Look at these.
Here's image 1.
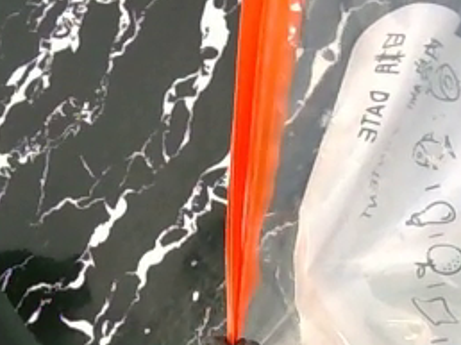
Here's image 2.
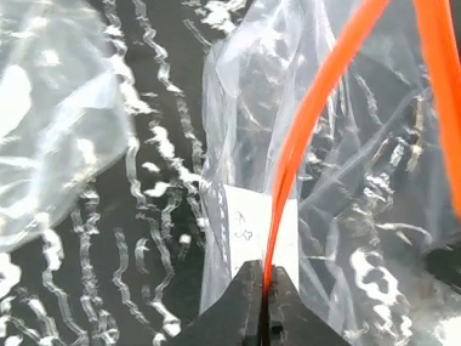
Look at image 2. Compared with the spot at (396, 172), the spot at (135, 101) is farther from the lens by 0.085 meters.
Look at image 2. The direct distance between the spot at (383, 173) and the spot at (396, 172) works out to 0.009 meters.
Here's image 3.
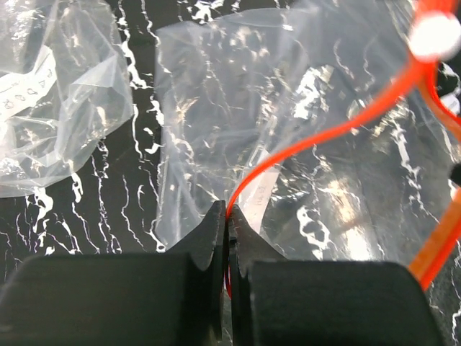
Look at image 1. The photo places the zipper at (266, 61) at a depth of 0.144 meters.
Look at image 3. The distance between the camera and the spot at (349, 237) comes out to 0.256 meters.
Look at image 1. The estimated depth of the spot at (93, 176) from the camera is 0.359 meters.
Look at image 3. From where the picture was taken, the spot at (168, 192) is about 0.300 meters away.
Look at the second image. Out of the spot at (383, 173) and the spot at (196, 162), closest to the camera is the spot at (383, 173).
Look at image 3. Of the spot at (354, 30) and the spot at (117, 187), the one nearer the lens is the spot at (354, 30).
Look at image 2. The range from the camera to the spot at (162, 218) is 0.388 meters.
